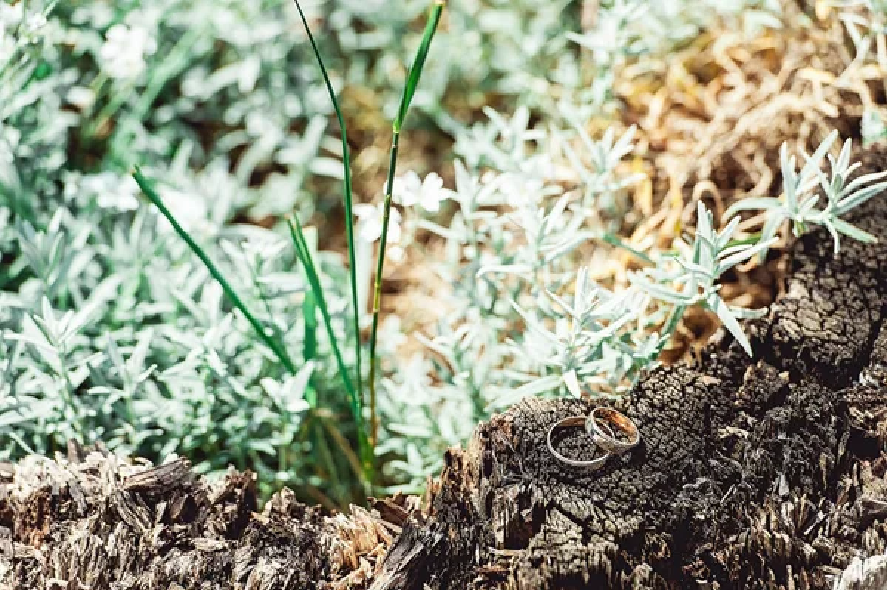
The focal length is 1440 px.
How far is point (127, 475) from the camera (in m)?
0.502
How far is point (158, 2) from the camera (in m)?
0.681
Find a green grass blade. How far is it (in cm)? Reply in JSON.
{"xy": [331, 336], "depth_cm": 53.5}
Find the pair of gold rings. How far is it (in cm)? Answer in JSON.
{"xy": [599, 435], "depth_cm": 47.8}
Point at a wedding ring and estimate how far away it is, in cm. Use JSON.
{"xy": [574, 462], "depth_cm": 47.4}
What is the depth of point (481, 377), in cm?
58.2
